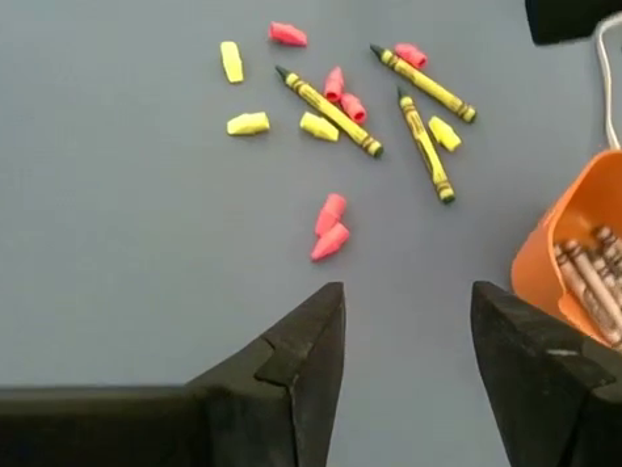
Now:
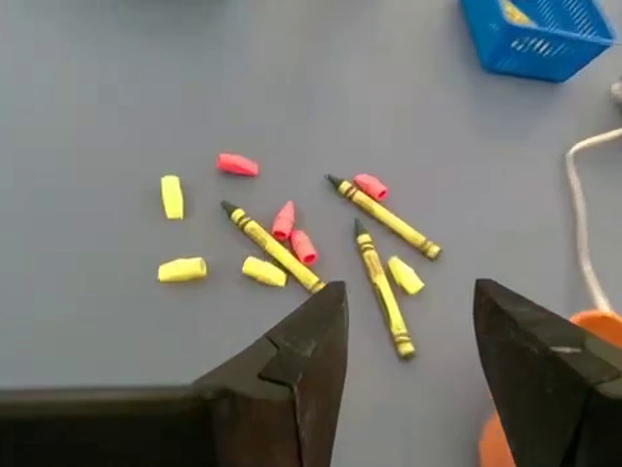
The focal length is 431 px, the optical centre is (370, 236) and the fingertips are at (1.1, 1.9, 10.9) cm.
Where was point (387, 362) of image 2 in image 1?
[430, 203]
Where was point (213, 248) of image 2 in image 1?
[272, 107]
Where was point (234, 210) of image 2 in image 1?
[288, 75]
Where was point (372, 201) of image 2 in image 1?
[412, 69]
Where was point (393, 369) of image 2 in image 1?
[434, 210]
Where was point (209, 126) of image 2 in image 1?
out of view
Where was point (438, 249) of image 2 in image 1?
[474, 113]
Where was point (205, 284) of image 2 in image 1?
[268, 137]
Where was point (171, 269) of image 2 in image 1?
[238, 124]
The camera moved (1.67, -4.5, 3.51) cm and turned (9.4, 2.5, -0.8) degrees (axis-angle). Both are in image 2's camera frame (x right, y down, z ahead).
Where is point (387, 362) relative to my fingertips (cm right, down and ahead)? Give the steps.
Same point in image 1: (430, 203)
Lens distortion: small
Without the rotation = (430, 203) rotated by (-9.4, -2.5, 0.8) degrees = (411, 275)
Shift in y = 275 - 362 = -87 px
Pixels from centre = 275 - 236 = 39 px
Depth = (focal length * move down - pixels from centre * move ahead) / shift = (431 * (-4.5) - 39 * 3.51) / (-87) = (-1939.5 - 136.89) / (-87) = -2076.39 / (-87) = 23.9 cm
Right of the camera = (x - centre x) * depth / focal length = (387 - 370) * 23.9 / 431 = 0.9 cm
Down from the camera = (y - centre y) * depth / focal length = (362 - 236) * 23.9 / 431 = 7.0 cm
From the fingertips = (right, down, depth) - fingertips = (0.9, 7.0, 23.9) - (1.1, 1.9, 10.9) = (-0.2, 5.1, 13.0) cm
Between the fingers? no
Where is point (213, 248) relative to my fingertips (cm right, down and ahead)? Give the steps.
Same point in image 1: (272, 107)
Lens distortion: small
Without the rotation = (272, 107) rotated by (-9.4, -2.5, 0.8) degrees = (257, 179)
Shift in y = 179 - 248 = -69 px
Pixels from centre = 179 - 236 = -57 px
Depth = (focal length * move down - pixels from centre * move ahead) / shift = (431 * (-4.5) - (-57) * 3.51) / (-69) = (-1939.5 - (-200.07)) / (-69) = -1739.43 / (-69) = 25.2 cm
Right of the camera = (x - centre x) * depth / focal length = (213 - 370) * 25.2 / 431 = -9.2 cm
Down from the camera = (y - centre y) * depth / focal length = (248 - 236) * 25.2 / 431 = 0.7 cm
From the fingertips = (right, down, depth) - fingertips = (-9.2, 0.7, 25.2) - (1.1, 1.9, 10.9) = (-10.3, -1.2, 14.3) cm
Between the fingers? no
